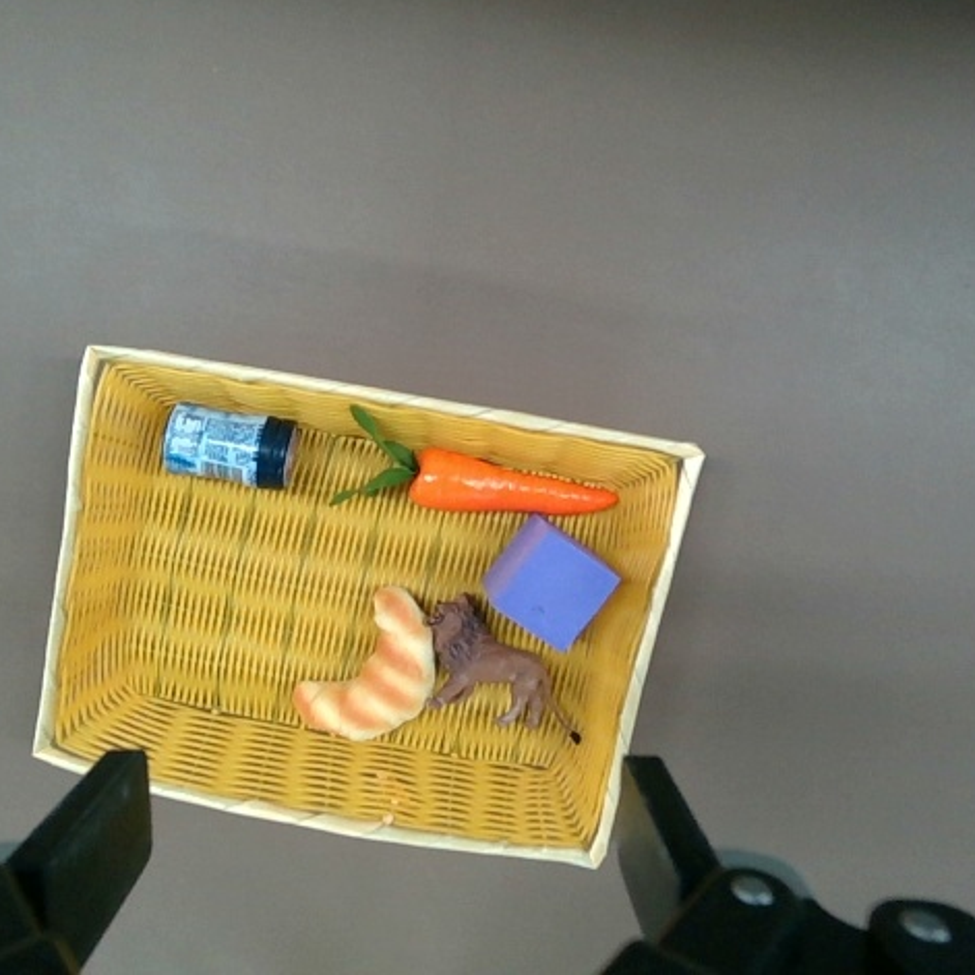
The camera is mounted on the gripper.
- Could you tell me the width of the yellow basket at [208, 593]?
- 0.382 m.
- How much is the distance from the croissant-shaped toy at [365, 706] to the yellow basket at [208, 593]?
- 0.139 m.
